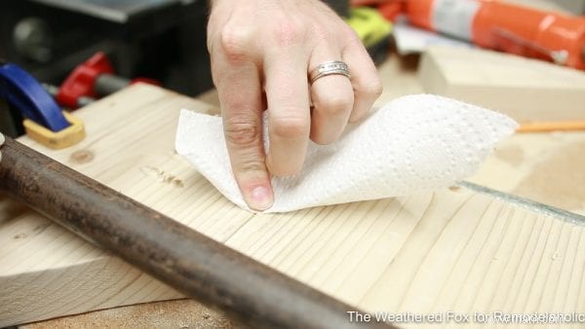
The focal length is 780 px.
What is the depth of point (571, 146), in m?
0.596
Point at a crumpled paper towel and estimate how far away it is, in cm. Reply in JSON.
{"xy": [363, 153], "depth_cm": 42.6}
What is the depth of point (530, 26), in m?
0.703
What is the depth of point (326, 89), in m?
0.419
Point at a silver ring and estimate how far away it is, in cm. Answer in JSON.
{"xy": [329, 70], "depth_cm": 42.5}
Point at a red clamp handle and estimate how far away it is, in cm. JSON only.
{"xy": [83, 80], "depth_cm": 60.2}
